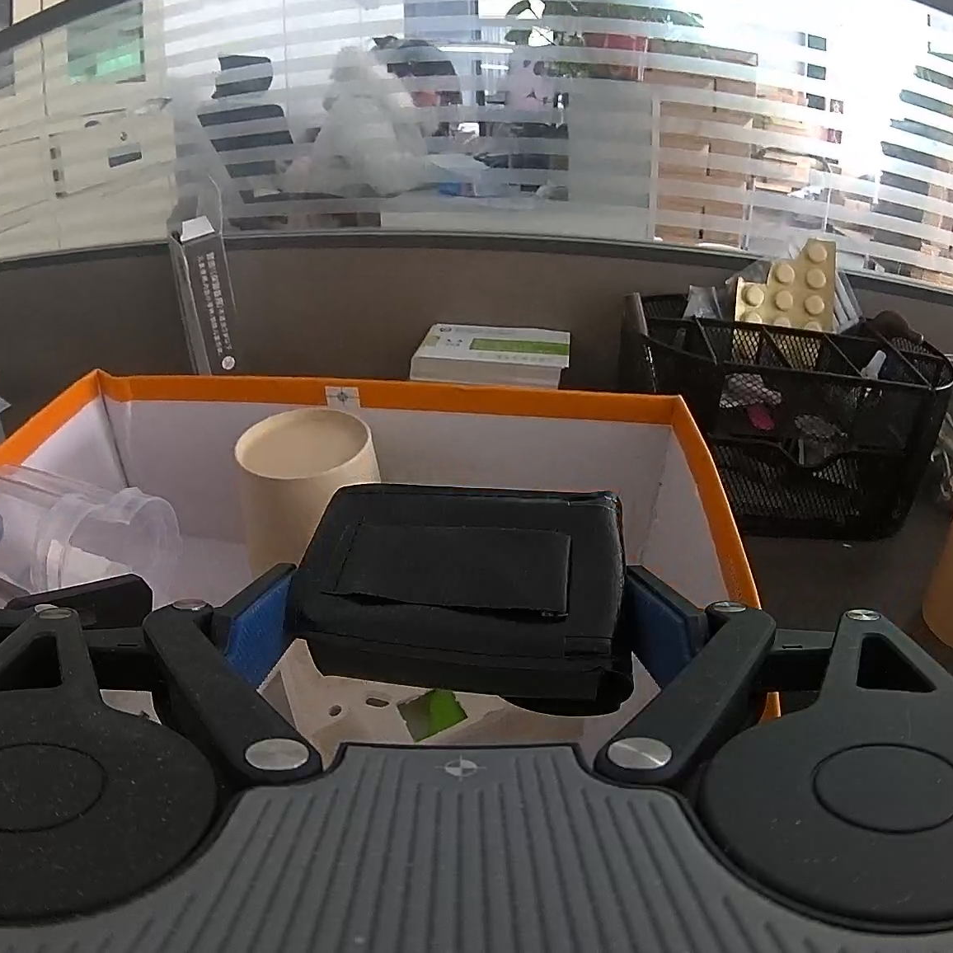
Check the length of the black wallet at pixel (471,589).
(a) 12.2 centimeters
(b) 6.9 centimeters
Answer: b
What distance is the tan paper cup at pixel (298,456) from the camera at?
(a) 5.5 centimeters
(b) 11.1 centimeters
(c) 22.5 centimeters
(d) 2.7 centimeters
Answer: c
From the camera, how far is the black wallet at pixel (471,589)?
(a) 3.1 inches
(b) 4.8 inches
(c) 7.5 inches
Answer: b
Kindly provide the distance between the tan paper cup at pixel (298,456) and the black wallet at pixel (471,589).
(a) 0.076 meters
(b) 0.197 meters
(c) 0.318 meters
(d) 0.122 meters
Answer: d
